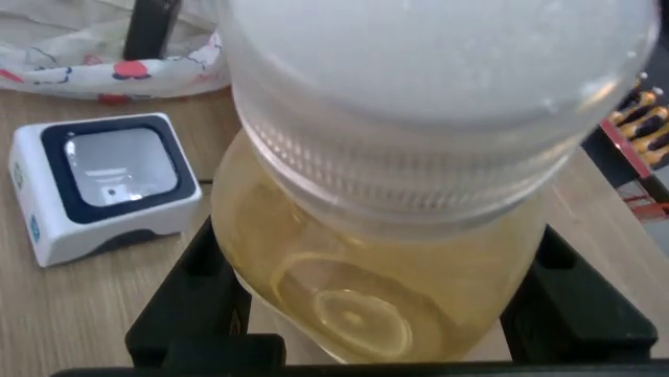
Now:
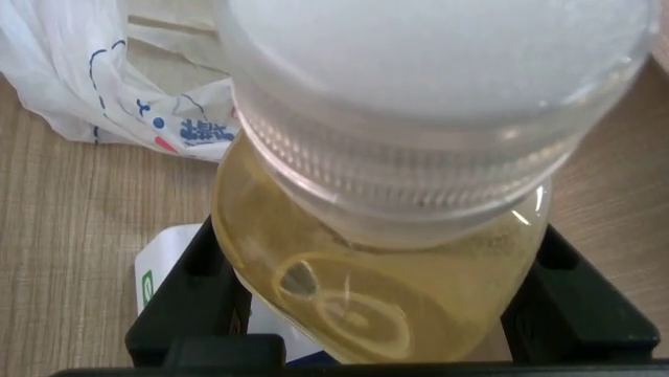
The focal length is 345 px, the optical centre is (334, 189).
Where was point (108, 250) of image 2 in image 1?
out of view
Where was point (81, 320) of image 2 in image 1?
out of view
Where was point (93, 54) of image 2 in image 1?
out of view
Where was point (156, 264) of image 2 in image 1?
[19, 153]
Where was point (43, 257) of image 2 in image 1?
out of view
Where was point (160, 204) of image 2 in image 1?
hidden
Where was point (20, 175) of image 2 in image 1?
out of view
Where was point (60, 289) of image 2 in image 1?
out of view
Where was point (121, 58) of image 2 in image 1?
out of view
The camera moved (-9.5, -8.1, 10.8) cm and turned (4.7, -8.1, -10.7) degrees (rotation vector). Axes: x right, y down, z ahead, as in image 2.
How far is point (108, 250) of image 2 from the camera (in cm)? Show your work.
In image 1: out of view, so can't triangulate
Estimated depth ≈ 19.7 cm
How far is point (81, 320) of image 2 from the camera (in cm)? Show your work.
In image 1: out of view, so can't triangulate
Estimated depth ≈ 17.6 cm
